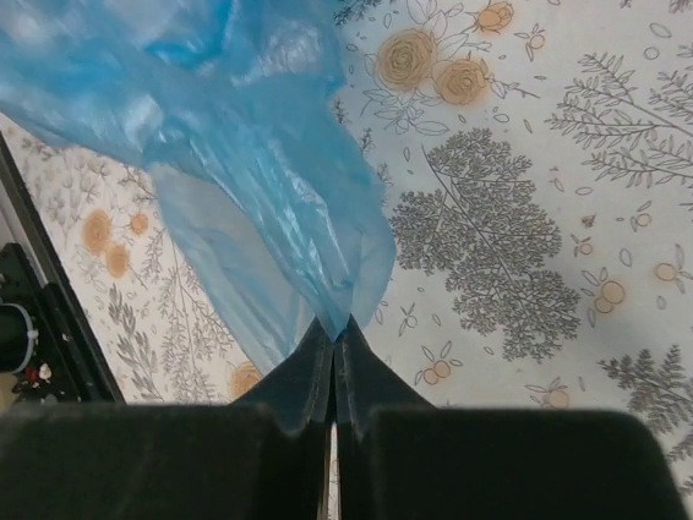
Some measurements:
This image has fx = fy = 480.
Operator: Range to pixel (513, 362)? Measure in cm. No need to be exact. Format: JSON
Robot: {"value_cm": 25}
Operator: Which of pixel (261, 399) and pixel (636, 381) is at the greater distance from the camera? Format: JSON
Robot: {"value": "pixel (636, 381)"}
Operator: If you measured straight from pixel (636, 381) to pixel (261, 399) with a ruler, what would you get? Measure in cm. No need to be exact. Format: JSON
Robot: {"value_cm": 21}
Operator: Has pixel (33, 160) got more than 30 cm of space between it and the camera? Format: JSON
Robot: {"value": true}
